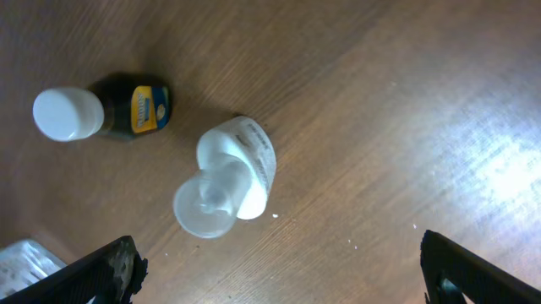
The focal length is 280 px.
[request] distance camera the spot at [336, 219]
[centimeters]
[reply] About 26.8 cm.
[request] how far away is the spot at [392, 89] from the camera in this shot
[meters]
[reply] Approximately 0.233 m.
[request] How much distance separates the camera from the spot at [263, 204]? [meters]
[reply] 0.175 m from the camera.
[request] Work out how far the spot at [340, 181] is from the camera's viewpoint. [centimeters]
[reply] That's 25.8 cm.
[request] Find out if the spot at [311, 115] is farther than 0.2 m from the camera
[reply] yes
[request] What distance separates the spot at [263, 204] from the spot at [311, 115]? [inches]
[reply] About 4.2 in, straight-line.
